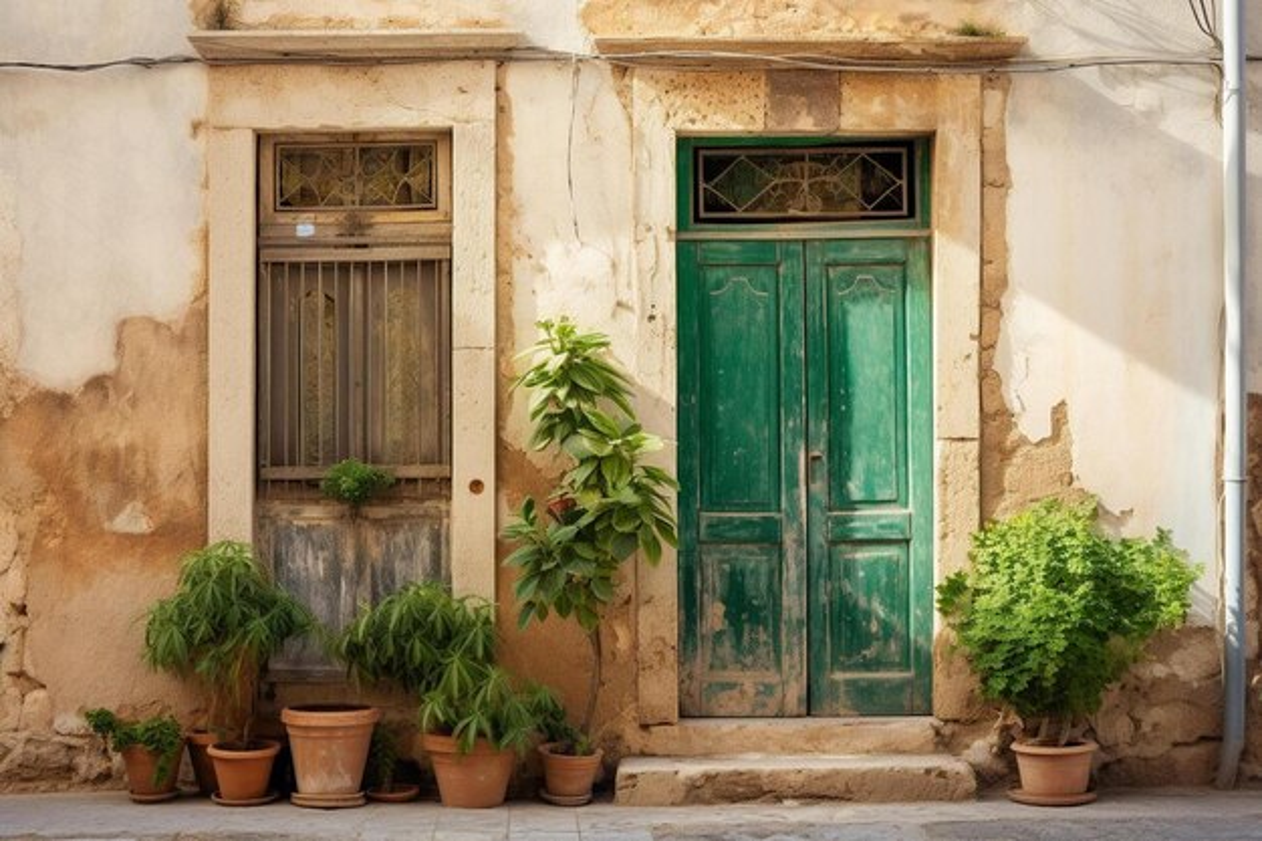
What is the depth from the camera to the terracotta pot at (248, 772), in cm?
818.8
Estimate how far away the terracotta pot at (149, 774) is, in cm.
828.1
